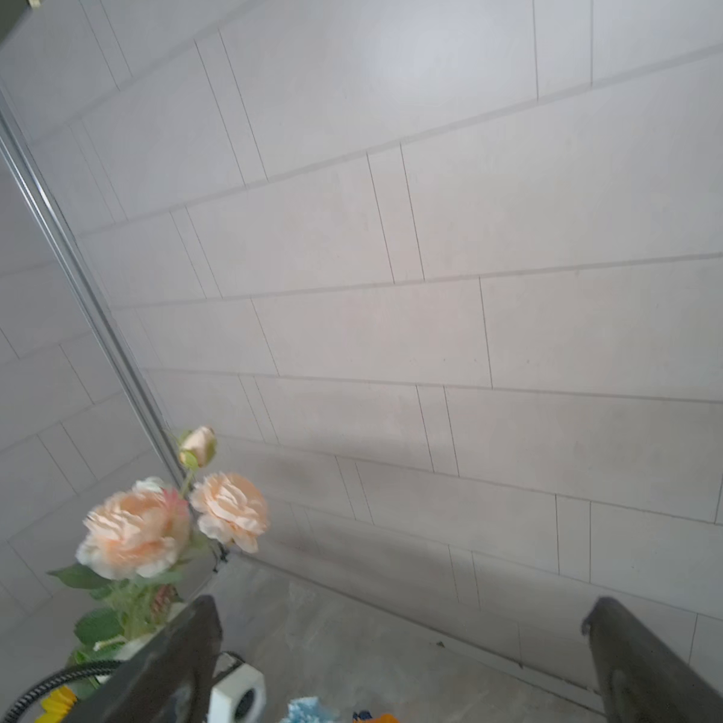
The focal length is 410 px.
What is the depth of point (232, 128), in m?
0.45
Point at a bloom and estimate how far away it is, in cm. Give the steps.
Location: (135, 540)
Edge pixels: (111, 495), (155, 575)
Size in pixels = sqrt((155 - 111)^2 + (575 - 495)^2) = 91 px
Actual size: about 7.1 cm
Depth = focal length * actual size / size in pixels = 410 * 7.1 / 91 = 32.0 cm
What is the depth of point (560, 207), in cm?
34.3
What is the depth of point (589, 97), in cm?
29.6
